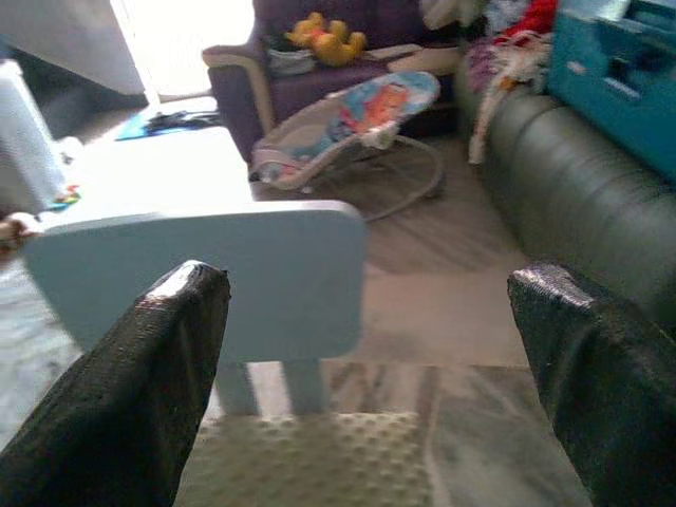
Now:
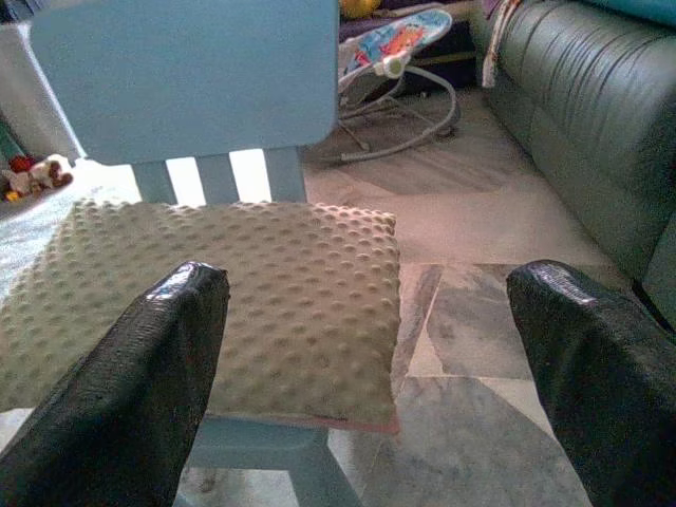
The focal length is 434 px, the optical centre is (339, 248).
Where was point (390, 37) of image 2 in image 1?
[373, 93]
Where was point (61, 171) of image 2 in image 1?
[25, 230]
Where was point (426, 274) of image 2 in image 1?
[424, 378]
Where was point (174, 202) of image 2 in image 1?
hidden
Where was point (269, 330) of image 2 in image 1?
out of view
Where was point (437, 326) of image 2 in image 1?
[441, 446]
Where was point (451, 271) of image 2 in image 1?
[449, 376]
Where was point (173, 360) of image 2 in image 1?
on the gripper
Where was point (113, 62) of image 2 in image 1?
[121, 289]
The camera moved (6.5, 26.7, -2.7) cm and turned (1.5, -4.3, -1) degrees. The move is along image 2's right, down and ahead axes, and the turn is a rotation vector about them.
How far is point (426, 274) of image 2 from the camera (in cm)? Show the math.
Same point in image 1: (424, 378)
Lens distortion: small
Without the rotation = (424, 378) rotated by (-1.5, 4.3, 1) degrees = (457, 395)
Parallax in y = 395 - 274 = 121 px
Pixels from centre = 395 - 248 = 147 px
Depth = (focal length · move down - pixels from centre · move ahead) / parallax = (434 · 26.7 - 147 · (-2.7)) / 121 = (11587.8 - (-396.9)) / 121 = 11984.7 / 121 = 99.0 cm
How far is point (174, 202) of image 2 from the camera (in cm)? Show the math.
Same point in image 1: hidden, so can't triangulate
Estimated depth ≈ 58.3 cm
